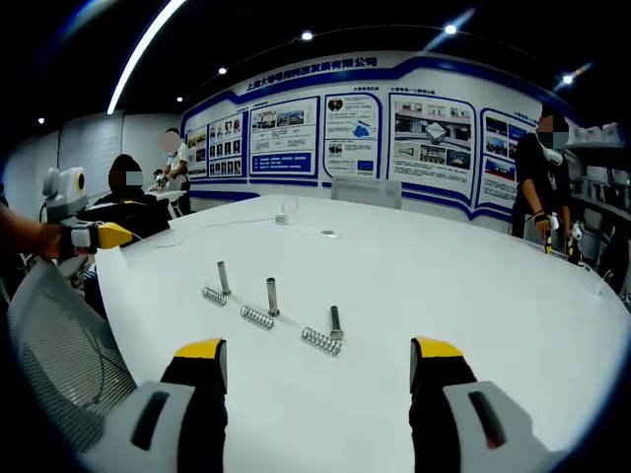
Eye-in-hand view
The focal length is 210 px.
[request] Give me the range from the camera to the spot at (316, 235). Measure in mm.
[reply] 609 millimeters
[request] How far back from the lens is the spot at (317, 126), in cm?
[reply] 219.4 centimeters
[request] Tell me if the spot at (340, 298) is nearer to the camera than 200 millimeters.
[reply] nope
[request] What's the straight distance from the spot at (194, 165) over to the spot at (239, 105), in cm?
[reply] 169.4 centimeters
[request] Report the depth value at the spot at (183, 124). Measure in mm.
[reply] 3378 millimeters
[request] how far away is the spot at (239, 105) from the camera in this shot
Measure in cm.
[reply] 258.5 centimeters
